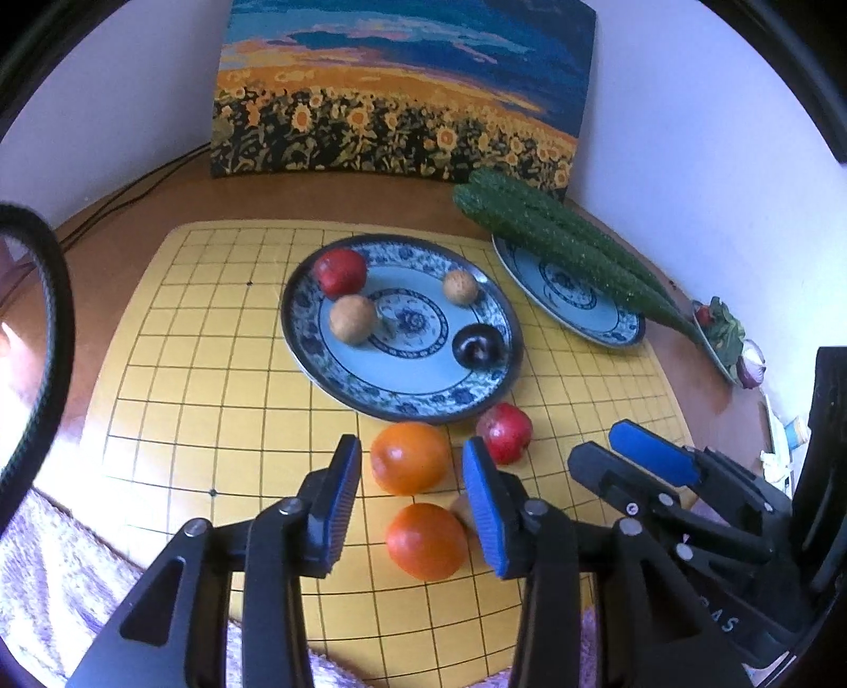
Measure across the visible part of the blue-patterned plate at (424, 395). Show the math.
Actual span: about 14.6 cm
Opposite edges: (282, 294), (520, 364)
Span in the image = sqrt((520 - 282)^2 + (364 - 294)^2) = 248 px
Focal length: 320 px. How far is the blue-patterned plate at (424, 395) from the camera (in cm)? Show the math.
Depth = focal length * actual span / span in the image = 320 * 14.6 / 248 = 18.8 cm
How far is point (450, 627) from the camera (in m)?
0.108
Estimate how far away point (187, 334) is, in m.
0.160
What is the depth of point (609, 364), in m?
0.235
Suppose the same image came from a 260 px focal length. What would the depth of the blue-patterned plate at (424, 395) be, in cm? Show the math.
Depth = focal length * actual span / span in the image = 260 * 14.6 / 248 = 15.3 cm
